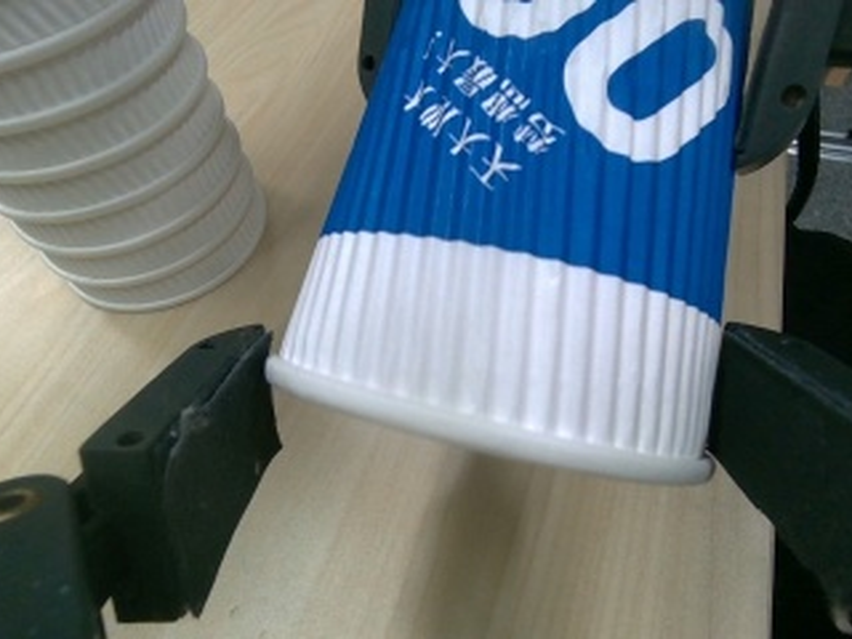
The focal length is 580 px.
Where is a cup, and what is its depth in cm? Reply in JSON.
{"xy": [504, 326], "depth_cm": 7.3}
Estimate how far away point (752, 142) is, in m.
0.085
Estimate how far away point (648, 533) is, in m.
0.150
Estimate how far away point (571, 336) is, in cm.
7.3
